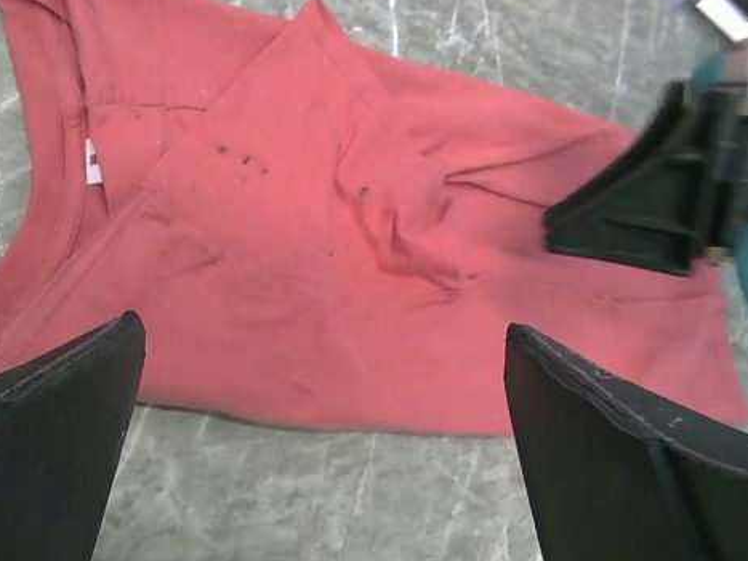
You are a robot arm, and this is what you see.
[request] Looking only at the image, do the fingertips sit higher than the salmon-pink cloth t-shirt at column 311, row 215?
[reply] no
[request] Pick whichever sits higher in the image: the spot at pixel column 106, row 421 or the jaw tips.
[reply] the jaw tips
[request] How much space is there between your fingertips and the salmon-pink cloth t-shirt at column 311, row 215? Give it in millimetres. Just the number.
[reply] 235
